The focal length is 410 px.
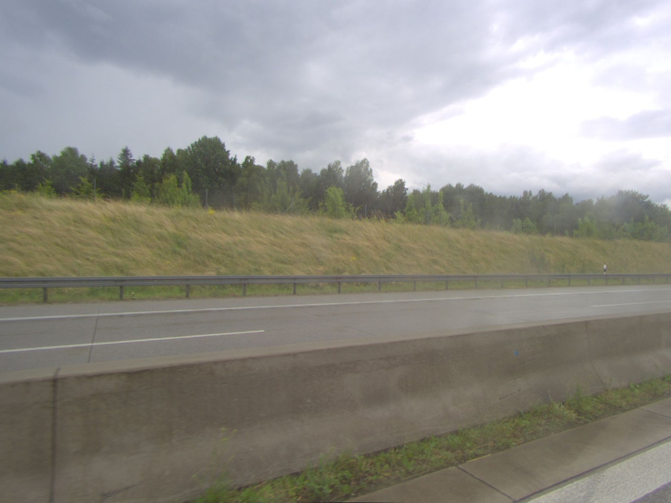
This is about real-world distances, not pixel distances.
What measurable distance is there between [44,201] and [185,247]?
675 cm

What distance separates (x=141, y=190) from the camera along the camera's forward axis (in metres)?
30.4

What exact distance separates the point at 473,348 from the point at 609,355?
2.06 meters

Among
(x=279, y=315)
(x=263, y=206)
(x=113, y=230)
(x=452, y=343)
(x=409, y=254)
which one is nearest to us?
(x=452, y=343)

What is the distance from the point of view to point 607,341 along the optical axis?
15.6ft

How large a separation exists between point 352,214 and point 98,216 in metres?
14.8

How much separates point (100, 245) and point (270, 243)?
25.2 feet

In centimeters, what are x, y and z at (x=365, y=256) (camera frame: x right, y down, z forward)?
(174, 29, 2371)

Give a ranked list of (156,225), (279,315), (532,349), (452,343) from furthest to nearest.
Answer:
1. (156,225)
2. (279,315)
3. (532,349)
4. (452,343)

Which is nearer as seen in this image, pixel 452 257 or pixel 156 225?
pixel 156 225

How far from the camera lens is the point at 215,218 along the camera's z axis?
22.8 meters

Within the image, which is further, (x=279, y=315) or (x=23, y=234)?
(x=23, y=234)

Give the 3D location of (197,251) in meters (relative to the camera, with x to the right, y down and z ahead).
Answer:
(-6.53, 0.01, 19.88)

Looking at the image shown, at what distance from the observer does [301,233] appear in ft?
79.1

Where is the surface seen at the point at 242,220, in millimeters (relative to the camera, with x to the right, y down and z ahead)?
(-5177, -1681, 23328)

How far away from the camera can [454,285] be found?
20317 millimetres

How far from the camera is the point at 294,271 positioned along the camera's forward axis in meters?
20.3

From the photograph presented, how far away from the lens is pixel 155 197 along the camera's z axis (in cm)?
2671

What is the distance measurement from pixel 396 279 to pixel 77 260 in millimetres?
14827

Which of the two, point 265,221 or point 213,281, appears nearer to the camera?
point 213,281

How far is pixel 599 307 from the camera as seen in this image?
4838 mm

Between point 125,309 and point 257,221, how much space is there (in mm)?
13344

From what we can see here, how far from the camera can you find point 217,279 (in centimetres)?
1497
